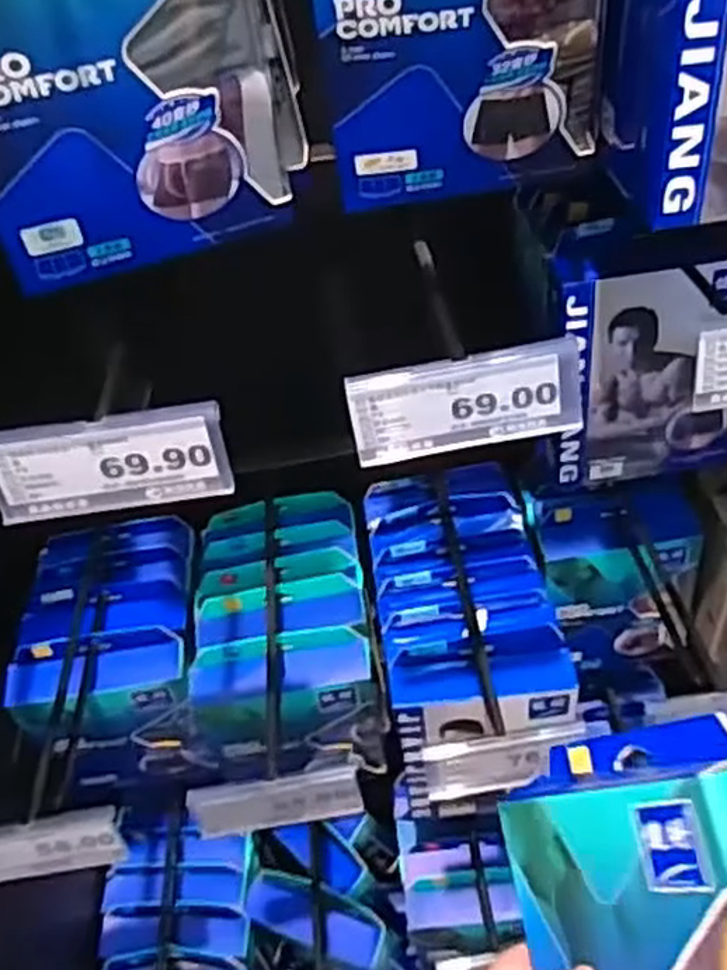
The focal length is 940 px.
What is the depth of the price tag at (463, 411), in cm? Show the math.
Opposite edges: (351, 426), (580, 381)
Actual size ≈ 10.2 cm
Size in pixels = √((580 − 351)² + (426 − 381)²) = 233 px
Depth = focal length × actual size ÷ size in pixels = 940 × 10.2 ÷ 233 = 41.2 cm
